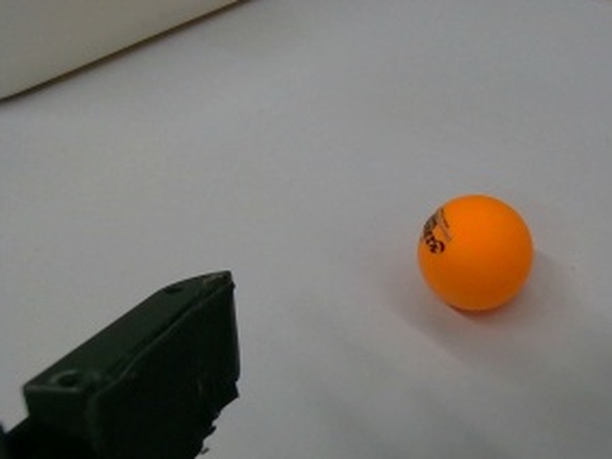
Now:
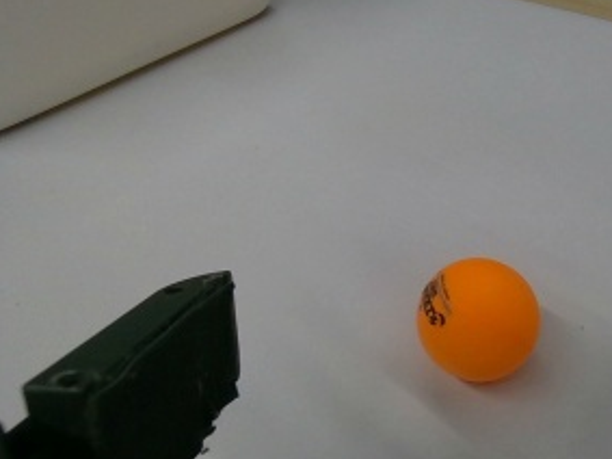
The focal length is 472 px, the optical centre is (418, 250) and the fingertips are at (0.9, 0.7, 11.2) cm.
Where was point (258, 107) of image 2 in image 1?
[263, 75]
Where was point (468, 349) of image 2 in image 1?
[465, 274]
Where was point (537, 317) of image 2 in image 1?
[530, 250]
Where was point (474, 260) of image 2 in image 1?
[473, 197]
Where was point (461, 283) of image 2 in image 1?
[460, 215]
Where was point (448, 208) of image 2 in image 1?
[448, 165]
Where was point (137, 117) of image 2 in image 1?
[145, 85]
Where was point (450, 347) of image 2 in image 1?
[449, 273]
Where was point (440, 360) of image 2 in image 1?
[438, 286]
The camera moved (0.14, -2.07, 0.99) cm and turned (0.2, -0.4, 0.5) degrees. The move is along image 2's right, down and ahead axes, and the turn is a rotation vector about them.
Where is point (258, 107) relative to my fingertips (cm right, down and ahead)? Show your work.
In image 1: (263, 75)
Lens distortion: small
Without the rotation = (263, 75) rotated by (-0.2, 0.4, -0.5) degrees = (265, 79)
Disparity in y = 79 - 107 = -28 px
Pixels from centre = 79 - 250 = -171 px
Depth = (focal length * move down - pixels from centre * move ahead) / disparity = (472 * (-2.07) - (-171) * 0.99) / (-28) = (-977.04 - (-169.29)) / (-28) = -807.75 / (-28) = 28.8 cm
Right of the camera = (x - centre x) * depth / focal length = (258 - 418) * 28.8 / 472 = -9.8 cm
Down from the camera = (y - centre y) * depth / focal length = (107 - 250) * 28.8 / 472 = -8.7 cm
From the fingertips = (right, down, depth) - fingertips = (-9.8, -8.7, 28.8) - (0.9, 0.7, 11.2) = (-10.7, -9.4, 17.6) cm
Between the fingers? no
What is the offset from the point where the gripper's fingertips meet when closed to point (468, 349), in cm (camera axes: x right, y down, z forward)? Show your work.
In image 1: (465, 274)
Lens distortion: small
Without the rotation = (465, 274) rotated by (-0.2, 0.4, -0.5) degrees = (469, 275)
Disparity in y = 275 - 349 = -74 px
Pixels from centre = 275 - 250 = 25 px
Depth = (focal length * move down - pixels from centre * move ahead) / disparity = (472 * (-2.07) - 25 * 0.99) / (-74) = (-977.04 - 24.75) / (-74) = -1001.79 / (-74) = 13.5 cm
Right of the camera = (x - centre x) * depth / focal length = (468 - 418) * 13.5 / 472 = 1.4 cm
Down from the camera = (y - centre y) * depth / focal length = (349 - 250) * 13.5 / 472 = 2.8 cm
From the fingertips = (right, down, depth) - fingertips = (1.4, 2.8, 13.5) - (0.9, 0.7, 11.2) = (0.5, 2.1, 2.3) cm
Between the fingers? no
